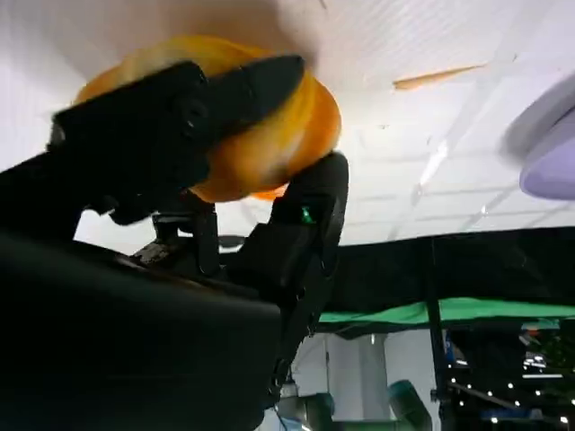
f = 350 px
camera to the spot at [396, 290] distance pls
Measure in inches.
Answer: The depth is 30.1 inches.
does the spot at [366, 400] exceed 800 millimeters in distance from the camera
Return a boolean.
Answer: True
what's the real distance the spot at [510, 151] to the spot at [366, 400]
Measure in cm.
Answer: 154.2 centimeters or so.
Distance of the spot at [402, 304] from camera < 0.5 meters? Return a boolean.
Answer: False
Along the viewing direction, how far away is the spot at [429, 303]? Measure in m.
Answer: 0.742 meters or so.
